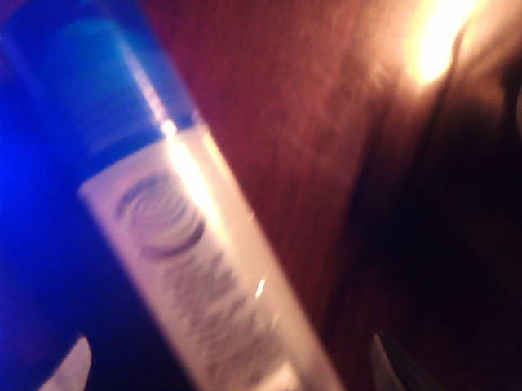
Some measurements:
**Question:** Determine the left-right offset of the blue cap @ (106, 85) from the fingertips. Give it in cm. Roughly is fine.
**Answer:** 3cm left

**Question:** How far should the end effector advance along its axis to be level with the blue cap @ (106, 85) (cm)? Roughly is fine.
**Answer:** 3cm

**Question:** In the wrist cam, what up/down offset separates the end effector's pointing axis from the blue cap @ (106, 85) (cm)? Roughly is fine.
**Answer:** 6cm up

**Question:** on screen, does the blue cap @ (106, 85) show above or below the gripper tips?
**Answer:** above

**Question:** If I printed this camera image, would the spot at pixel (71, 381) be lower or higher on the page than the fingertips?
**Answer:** lower

